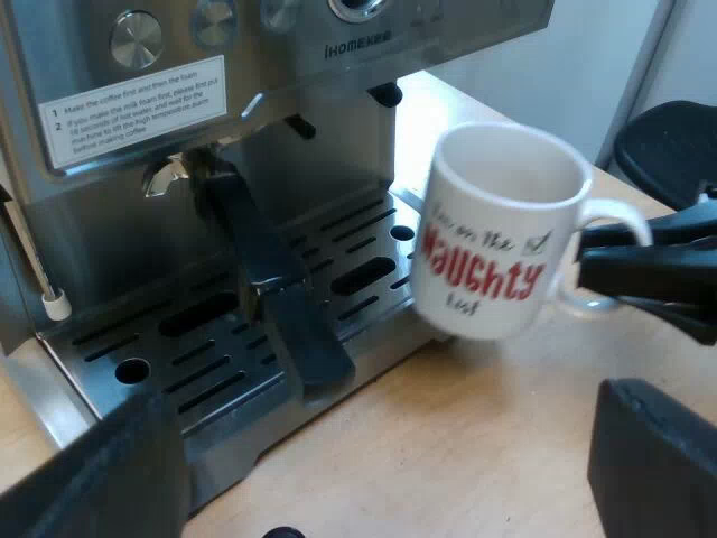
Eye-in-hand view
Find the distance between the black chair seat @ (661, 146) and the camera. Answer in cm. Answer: Looks like 112.9 cm.
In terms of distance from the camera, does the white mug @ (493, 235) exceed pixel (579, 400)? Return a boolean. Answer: False
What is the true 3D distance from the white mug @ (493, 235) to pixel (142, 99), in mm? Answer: It's about 181 mm.
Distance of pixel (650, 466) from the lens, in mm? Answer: Close to 98 mm.
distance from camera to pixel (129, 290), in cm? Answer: I'd say 42.9 cm.
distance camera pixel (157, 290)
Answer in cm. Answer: About 43.9 cm from the camera.
